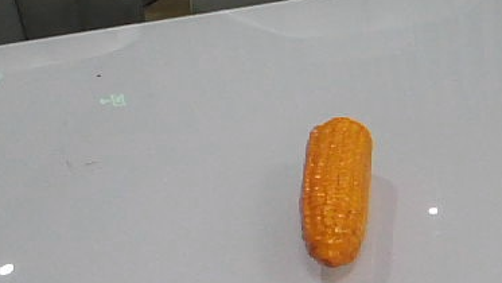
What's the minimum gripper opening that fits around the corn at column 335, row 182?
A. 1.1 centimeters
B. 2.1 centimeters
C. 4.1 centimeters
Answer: C. 4.1 centimeters
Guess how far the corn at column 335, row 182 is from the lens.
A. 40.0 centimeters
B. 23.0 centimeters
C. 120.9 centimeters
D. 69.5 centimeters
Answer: A. 40.0 centimeters
